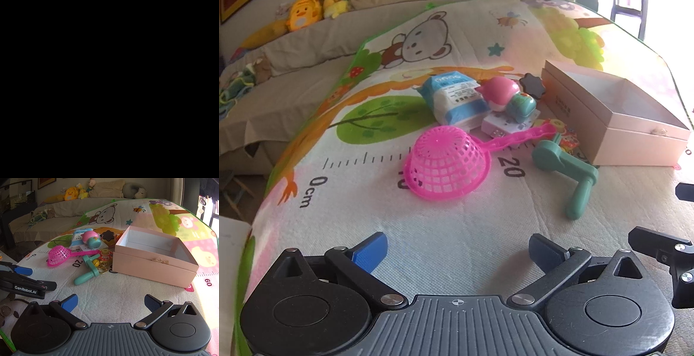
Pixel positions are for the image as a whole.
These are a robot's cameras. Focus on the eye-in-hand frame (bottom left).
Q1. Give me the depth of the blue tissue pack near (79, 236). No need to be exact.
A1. 32 centimeters

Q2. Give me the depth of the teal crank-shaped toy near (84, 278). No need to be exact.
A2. 20 centimeters

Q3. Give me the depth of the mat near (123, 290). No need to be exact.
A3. 20 centimeters

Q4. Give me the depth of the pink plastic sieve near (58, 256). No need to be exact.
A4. 25 centimeters

